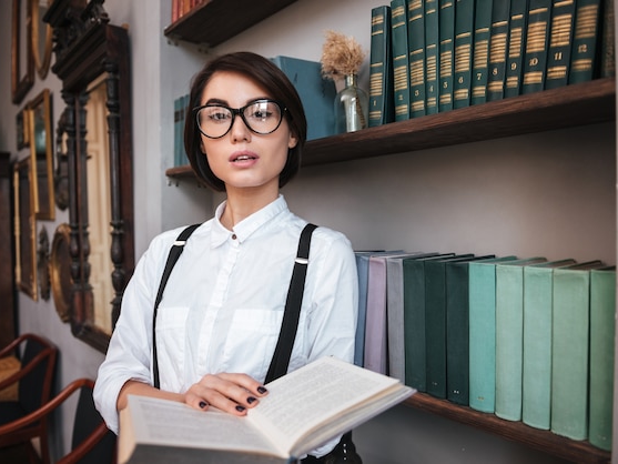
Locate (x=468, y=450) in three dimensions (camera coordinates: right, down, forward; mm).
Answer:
(366, 499, 1045)

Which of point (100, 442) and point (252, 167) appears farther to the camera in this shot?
point (100, 442)

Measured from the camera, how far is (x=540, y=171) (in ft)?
3.02

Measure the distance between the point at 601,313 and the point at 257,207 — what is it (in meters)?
0.68

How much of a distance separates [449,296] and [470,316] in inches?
2.0

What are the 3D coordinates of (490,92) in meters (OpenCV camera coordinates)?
(0.32, -0.25, 0.81)

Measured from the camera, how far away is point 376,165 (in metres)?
1.24

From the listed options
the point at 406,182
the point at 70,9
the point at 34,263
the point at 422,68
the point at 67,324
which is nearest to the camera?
the point at 422,68

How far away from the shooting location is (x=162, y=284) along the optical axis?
104 centimetres

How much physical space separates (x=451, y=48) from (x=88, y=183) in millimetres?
1962

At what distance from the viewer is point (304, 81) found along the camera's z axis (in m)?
1.16

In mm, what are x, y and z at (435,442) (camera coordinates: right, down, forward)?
(308, 511, 1110)

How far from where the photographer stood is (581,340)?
690 millimetres

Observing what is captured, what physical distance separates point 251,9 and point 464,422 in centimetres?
131

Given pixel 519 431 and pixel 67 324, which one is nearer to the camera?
pixel 519 431

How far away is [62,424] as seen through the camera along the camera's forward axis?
2.82 m

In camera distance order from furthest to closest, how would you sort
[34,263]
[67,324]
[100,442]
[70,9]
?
[34,263] > [67,324] > [70,9] > [100,442]

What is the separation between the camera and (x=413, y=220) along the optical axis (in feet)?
3.77

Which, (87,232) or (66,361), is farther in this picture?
(66,361)

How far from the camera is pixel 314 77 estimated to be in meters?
1.18

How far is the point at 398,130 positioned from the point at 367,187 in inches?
15.1

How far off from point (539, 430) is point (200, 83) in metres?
0.94

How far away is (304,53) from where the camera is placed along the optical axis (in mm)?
1423
